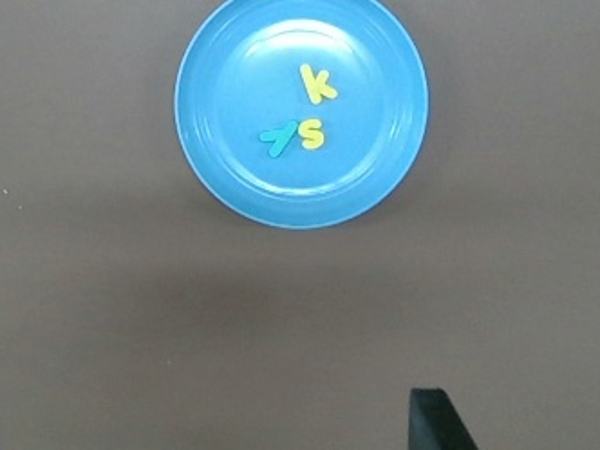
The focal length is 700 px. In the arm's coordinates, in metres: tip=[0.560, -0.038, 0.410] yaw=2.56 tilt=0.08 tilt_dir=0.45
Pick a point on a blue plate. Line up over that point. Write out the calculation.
Blue plate: at (302, 91)
Where the gripper would land: (257, 137)
Error right in the picture ≈ 0.036 m
Error up in the picture ≈ 0.037 m
Picture right, in the arm's axes = (cos(yaw), sin(yaw)) = (cos(2.56), sin(2.56)) = (-0.836, 0.549)
Picture up, in the arm's axes = (-sin(yaw), cos(yaw)) = (-0.549, -0.836)
Move = error right * picture right + error up * picture up = 0.036 * (-0.836, 0.549) + 0.037 * (-0.549, -0.836) = (-0.050, -0.011) m
New position = tip + move = (0.560, -0.038) + (-0.050, -0.011) = (0.510, -0.049) m
Distance to move = sqrt((-0.050)^2 + (-0.011)^2) = 0.051 m
Lined up before moving (within 0.02 m)? 0.051 >= 0.02, so no
